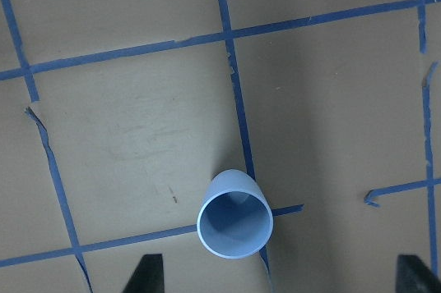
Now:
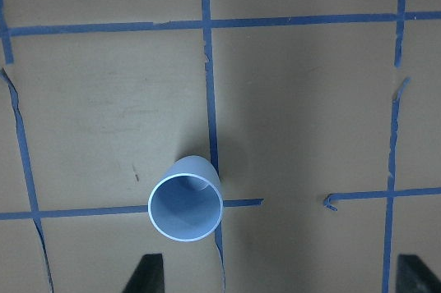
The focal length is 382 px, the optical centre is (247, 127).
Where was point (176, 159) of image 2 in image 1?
[213, 176]
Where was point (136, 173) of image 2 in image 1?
[173, 195]
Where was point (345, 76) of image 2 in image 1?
[373, 70]
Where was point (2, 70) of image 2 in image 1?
[28, 108]
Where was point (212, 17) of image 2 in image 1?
[233, 28]
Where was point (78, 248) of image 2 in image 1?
[124, 278]
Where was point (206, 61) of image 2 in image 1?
[232, 72]
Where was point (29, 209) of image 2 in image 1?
[69, 245]
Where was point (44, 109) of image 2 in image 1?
[75, 142]
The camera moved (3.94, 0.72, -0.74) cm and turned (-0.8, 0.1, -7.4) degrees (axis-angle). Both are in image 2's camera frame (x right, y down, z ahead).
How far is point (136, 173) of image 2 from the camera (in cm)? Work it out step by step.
Match in image 1: (173, 195)
Lens distortion: small
Corrected for the turn = (173, 195) rotated by (0.8, -0.1, 7.4) degrees = (165, 179)
Shift in x = 165 - 136 = 29 px
Pixels from centre = 165 - 247 = -82 px
Depth = (focal length · move right - pixels from centre · move ahead) / shift = (382 · 3.94 - (-82) · (-0.74)) / 29 = (1505.08 - 60.68) / 29 = 1444.4 / 29 = 49.8 cm
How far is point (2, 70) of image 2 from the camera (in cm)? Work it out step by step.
Match in image 1: (28, 108)
Lens distortion: small
Corrected for the turn = (28, 108) rotated by (0.8, -0.1, 7.4) degrees = (31, 74)
Shift in x = 31 - 2 = 29 px
Pixels from centre = 31 - 247 = -216 px
Depth = (focal length · move right - pixels from centre · move ahead) / shift = (382 · 3.94 - (-216) · (-0.74)) / 29 = (1505.08 - 159.84) / 29 = 1345.24 / 29 = 46.4 cm
